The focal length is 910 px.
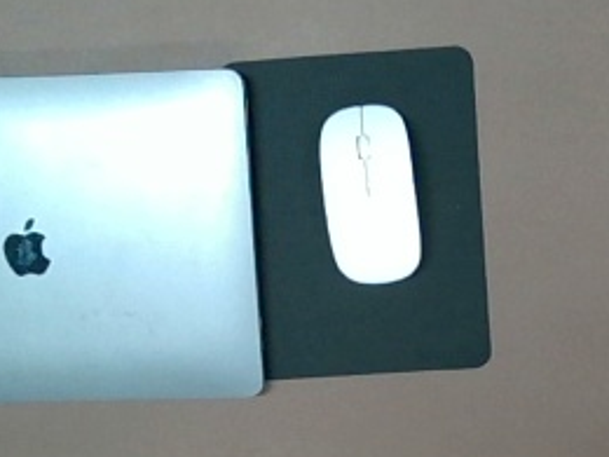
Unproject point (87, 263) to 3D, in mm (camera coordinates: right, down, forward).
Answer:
(-140, 25, 639)

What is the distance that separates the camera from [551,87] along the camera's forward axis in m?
0.580

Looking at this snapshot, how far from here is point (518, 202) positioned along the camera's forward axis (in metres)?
0.587

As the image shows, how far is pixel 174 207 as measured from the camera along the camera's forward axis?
62.5cm

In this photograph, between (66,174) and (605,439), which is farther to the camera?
(66,174)

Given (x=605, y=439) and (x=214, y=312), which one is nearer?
(x=605, y=439)

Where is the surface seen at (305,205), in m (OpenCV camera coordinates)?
(0.002, -0.015, 0.615)

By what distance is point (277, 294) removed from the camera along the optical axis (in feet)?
2.037

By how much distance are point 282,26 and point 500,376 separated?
26.7 centimetres

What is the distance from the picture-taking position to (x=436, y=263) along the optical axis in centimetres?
59.8

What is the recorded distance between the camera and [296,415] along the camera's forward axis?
62.2cm

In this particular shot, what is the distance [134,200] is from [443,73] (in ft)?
0.713

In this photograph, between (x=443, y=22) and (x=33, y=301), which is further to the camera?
(x=33, y=301)

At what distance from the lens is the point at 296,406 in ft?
2.039

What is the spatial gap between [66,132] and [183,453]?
225mm

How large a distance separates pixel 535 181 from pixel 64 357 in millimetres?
337

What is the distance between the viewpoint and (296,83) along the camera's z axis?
0.613 m

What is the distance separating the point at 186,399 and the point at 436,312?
181 mm

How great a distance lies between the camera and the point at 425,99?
597mm

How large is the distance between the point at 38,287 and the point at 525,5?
36.9cm

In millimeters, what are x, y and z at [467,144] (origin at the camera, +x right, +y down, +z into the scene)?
(106, -55, 592)
